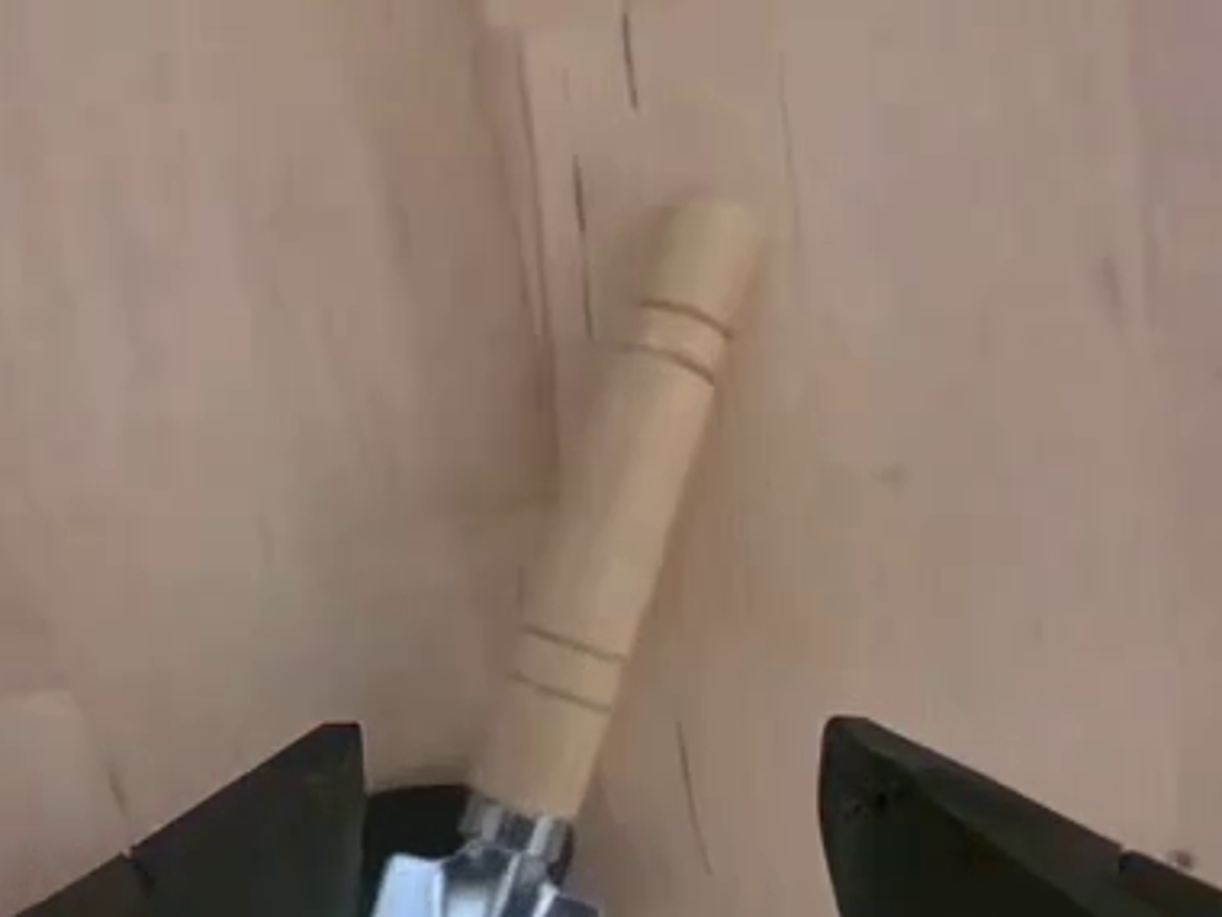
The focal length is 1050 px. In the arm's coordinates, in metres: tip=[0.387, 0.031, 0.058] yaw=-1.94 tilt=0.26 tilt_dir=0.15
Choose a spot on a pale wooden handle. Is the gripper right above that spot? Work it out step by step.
Pale wooden handle: pixel (625, 477)
Spot straight below the gripper: (611, 675)
Offset right in the image: about 0.001 m
Offset up in the image: about 0.028 m
Image right, in the arm's axes = (cos(yaw), sin(yaw)) = (cos(-1.94), sin(-1.94)) = (-0.361, -0.933)
Image up, in the arm's axes = (-sin(yaw), cos(yaw)) = (0.933, -0.361)
Move = offset right * image right + offset up * image up = 0.001 * (-0.361, -0.933) + 0.028 * (0.933, -0.361) = (0.026, -0.011) m
Goal = tip + move = (0.387, 0.031) + (0.026, -0.011) = (0.413, 0.020) m
Distance to move = sqrt(0.026^2 + (-0.011)^2) = 0.028 m
Lined up (within 0.02 m)? 0.028 >= 0.02, so no
